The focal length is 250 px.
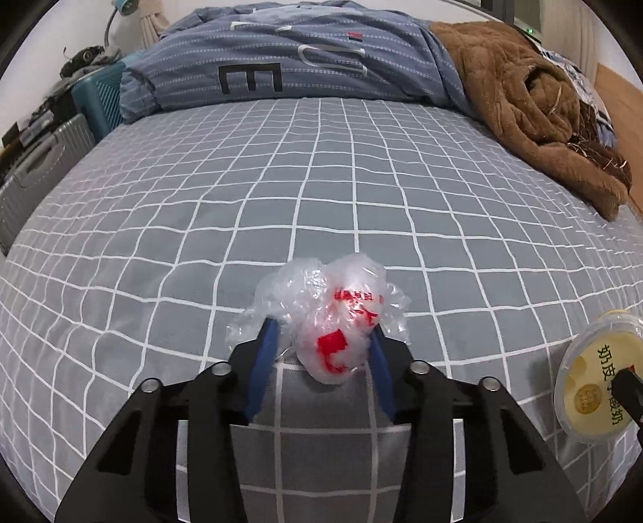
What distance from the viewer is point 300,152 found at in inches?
11.67

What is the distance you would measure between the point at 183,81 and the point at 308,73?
0.326 meters

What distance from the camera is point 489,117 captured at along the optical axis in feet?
1.286

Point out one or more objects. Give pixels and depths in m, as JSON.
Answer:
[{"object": "bed", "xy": [362, 169], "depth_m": 0.268}, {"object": "crumpled plastic bag", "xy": [325, 314], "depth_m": 0.101}]

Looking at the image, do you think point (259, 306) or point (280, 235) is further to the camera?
point (280, 235)

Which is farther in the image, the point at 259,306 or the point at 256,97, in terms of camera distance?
the point at 256,97

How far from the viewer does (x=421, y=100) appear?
49.6 cm

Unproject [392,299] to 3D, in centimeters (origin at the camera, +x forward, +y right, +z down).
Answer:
(11.5, 3.5, 1.7)

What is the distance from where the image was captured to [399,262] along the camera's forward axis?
17.8 centimetres

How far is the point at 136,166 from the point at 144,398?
0.411 m

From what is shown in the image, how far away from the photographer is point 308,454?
0.099 meters

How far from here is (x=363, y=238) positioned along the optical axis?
0.193m

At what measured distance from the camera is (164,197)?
0.236m

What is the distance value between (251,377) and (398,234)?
0.538 feet

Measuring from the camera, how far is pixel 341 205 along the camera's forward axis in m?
0.221

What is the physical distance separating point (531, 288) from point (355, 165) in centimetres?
23.2

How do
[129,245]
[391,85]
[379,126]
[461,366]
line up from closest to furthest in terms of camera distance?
[461,366] < [129,245] < [379,126] < [391,85]

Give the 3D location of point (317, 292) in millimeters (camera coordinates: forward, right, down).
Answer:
(107, -1, 12)
